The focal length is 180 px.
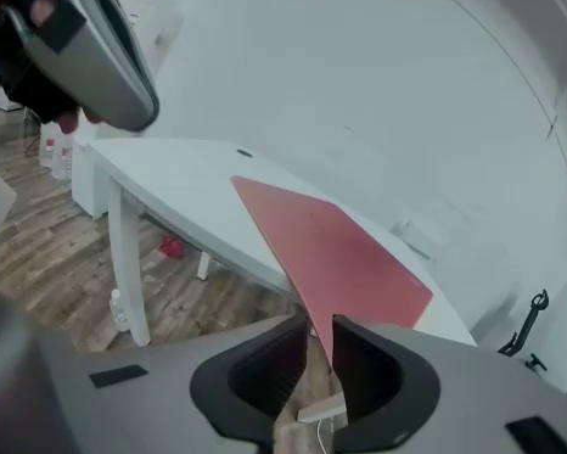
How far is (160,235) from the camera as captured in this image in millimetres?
1127

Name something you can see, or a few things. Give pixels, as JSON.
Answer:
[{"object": "desk leg", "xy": [128, 265]}]

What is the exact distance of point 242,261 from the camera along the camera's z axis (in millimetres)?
242

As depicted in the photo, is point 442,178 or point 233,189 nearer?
point 233,189

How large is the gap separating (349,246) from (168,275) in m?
1.015

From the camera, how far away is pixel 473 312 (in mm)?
996

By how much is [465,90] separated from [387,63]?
457mm

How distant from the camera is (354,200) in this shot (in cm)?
87.5

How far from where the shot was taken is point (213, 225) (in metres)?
0.256

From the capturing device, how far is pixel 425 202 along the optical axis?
0.791 m

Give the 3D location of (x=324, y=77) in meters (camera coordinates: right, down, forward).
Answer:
(0.154, -0.688, 0.685)

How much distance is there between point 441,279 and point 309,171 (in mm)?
1136

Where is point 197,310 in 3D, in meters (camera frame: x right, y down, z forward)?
(-0.449, 0.422, 0.891)

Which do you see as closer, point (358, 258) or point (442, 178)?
point (358, 258)

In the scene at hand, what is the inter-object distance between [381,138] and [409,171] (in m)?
0.224

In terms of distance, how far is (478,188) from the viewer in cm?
67.2

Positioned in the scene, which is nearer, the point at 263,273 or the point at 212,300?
the point at 263,273

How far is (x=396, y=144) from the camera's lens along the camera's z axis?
72.7cm
